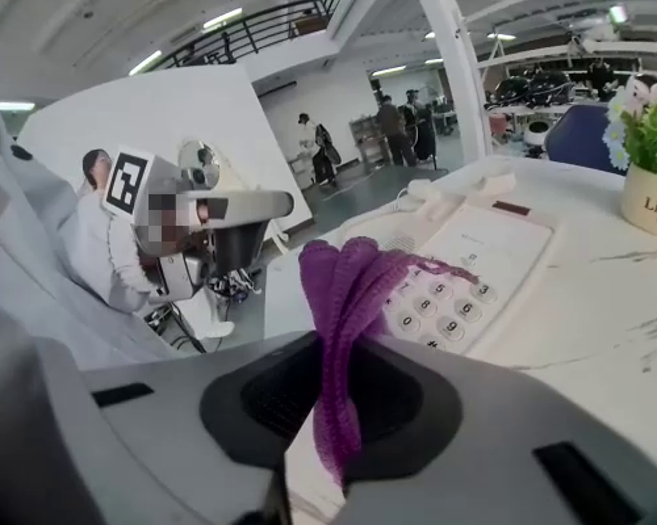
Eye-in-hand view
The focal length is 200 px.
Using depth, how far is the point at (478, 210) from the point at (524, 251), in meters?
0.071 meters.

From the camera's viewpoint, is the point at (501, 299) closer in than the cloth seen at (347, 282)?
No.

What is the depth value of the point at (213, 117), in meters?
1.607 meters.

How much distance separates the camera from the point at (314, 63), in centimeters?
279.7 centimeters.

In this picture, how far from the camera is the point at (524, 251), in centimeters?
11.9 centimeters.

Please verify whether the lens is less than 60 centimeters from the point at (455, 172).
Yes.

